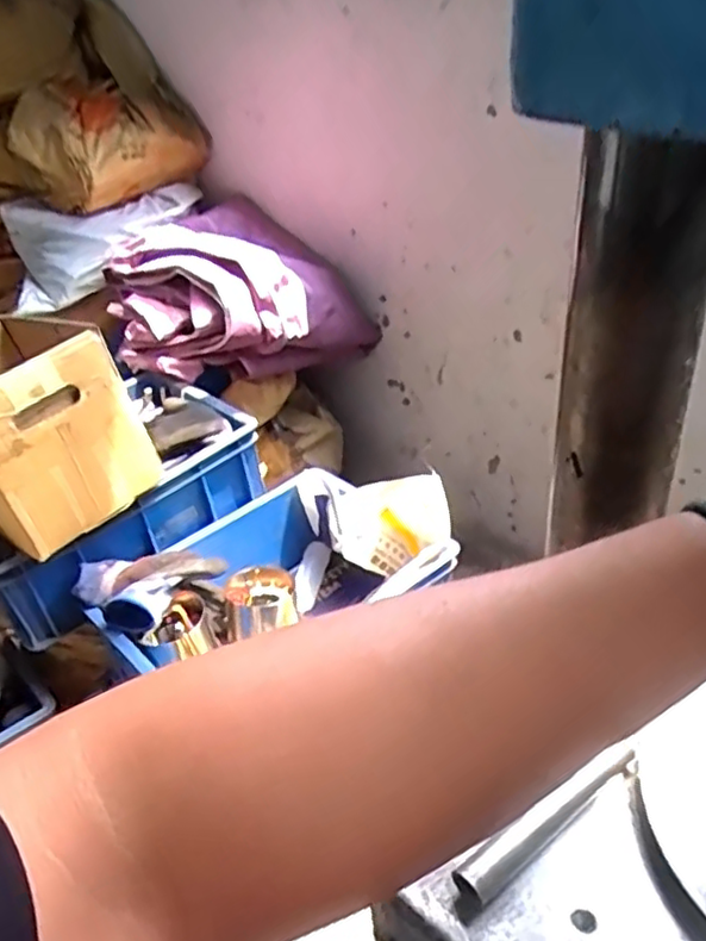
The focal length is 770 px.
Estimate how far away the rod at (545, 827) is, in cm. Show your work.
Edge pixels: (460, 897), (628, 744)
Physical size: about 14.3 cm
Apparent size = sqrt((628 - 460)^2 + (897 - 744)^2) = 227 px
Distance = focal length * physical size / apparent size = 770 * 14.3 / 227 = 48.5 cm
